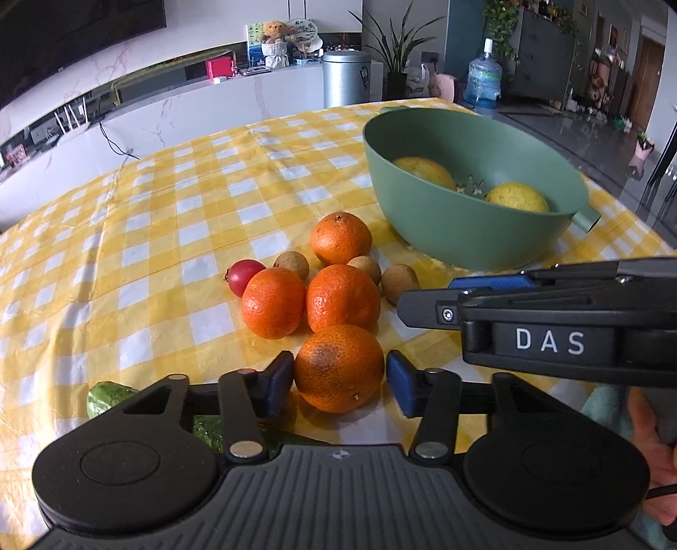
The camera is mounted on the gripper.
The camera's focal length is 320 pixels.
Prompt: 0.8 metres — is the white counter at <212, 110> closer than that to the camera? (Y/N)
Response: N

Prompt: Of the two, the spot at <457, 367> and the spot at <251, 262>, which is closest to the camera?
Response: spot at <457, 367>

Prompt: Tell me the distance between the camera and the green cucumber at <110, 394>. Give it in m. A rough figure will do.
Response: 0.13

